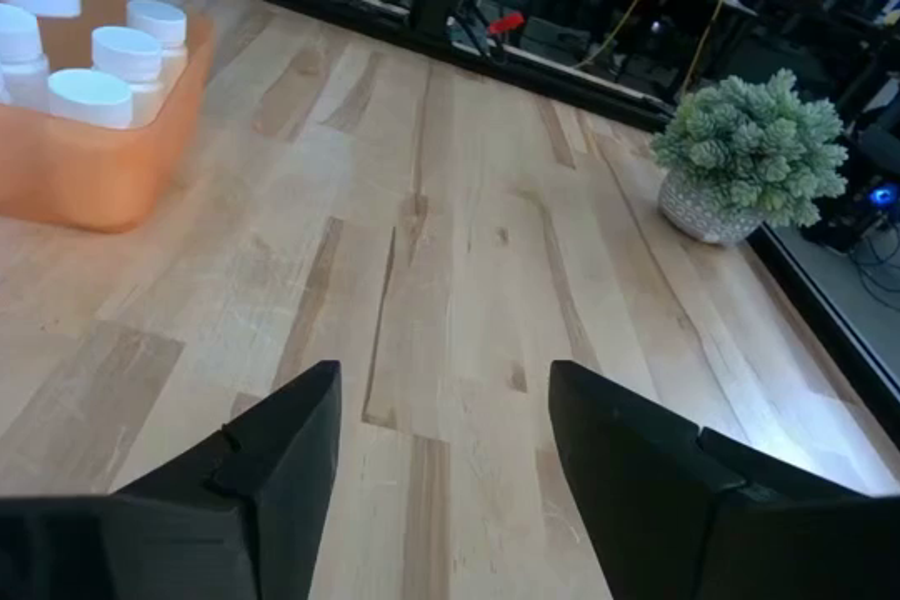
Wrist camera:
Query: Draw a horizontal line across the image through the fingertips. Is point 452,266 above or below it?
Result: Above
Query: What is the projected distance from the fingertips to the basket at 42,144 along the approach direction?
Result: 167 mm
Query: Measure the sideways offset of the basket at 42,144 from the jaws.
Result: Left: 182 mm
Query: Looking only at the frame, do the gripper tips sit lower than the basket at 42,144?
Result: Yes
